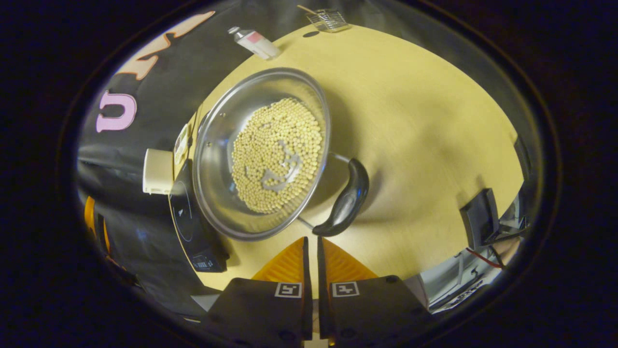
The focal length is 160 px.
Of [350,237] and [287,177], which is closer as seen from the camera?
[350,237]

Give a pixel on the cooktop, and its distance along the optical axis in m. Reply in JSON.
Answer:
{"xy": [186, 218], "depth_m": 0.308}

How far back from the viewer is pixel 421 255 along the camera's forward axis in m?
0.132

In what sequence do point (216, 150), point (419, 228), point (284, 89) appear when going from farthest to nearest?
1. point (216, 150)
2. point (284, 89)
3. point (419, 228)

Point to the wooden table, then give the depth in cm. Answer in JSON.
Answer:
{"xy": [425, 120], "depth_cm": 14.4}

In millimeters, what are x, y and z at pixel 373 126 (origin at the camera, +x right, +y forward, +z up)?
(83, 176, 75)

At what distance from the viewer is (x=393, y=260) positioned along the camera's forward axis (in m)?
0.148

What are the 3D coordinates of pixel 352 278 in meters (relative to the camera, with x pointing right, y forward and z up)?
(0.027, 0.075, -0.071)

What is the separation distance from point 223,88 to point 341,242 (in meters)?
0.592

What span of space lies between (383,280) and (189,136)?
659 millimetres

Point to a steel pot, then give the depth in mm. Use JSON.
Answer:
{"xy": [217, 159], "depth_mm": 267}

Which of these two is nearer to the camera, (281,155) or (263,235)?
(263,235)

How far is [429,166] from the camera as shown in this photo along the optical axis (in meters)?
0.142

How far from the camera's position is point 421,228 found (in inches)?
5.46

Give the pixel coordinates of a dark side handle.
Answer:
[346, 201]

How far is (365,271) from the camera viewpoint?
0.262ft

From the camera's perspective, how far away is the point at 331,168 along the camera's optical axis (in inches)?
7.88

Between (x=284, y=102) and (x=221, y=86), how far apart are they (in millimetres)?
387

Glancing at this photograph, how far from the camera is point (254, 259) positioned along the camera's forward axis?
0.247 m

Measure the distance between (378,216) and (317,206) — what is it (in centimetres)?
8.1

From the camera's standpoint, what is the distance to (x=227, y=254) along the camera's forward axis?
0.276 metres
